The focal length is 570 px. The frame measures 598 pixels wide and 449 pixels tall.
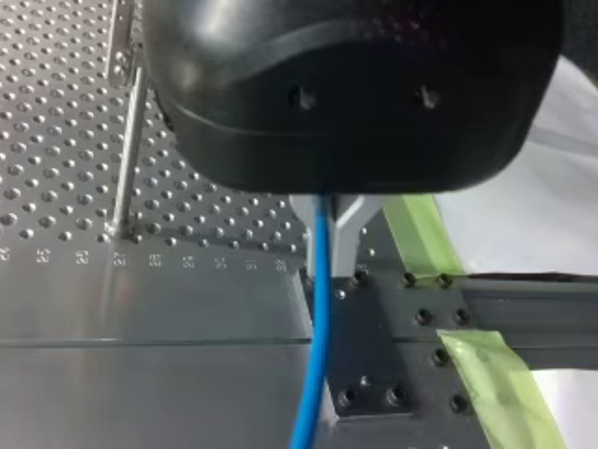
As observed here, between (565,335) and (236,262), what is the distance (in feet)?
0.811

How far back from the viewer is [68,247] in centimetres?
31.9

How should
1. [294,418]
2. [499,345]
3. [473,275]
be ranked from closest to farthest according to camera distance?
[294,418]
[499,345]
[473,275]

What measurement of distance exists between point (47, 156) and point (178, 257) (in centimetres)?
10.9

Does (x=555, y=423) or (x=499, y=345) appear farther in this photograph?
(x=499, y=345)

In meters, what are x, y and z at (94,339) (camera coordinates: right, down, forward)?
(-0.105, 0.059, 0.288)

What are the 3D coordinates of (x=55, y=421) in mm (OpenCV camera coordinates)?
(-111, 90, 255)

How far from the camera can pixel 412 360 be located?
13.62 inches

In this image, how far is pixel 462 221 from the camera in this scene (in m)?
0.459

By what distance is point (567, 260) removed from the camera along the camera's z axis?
47.2cm

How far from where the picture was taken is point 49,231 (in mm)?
322

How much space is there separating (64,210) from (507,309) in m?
0.309

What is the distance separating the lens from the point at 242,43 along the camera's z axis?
76 millimetres

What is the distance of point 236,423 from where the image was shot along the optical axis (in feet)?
0.926

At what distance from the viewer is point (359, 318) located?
0.349 meters

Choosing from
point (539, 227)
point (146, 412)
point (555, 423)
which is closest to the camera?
point (146, 412)

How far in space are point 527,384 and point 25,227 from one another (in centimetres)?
31.6

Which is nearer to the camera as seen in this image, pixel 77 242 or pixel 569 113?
pixel 77 242

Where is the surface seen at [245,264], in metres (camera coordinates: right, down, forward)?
(-0.033, 0.025, 0.354)

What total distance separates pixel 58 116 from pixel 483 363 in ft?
1.058

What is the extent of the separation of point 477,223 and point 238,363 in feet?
0.817

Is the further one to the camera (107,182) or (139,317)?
(107,182)

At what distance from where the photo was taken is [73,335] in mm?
285
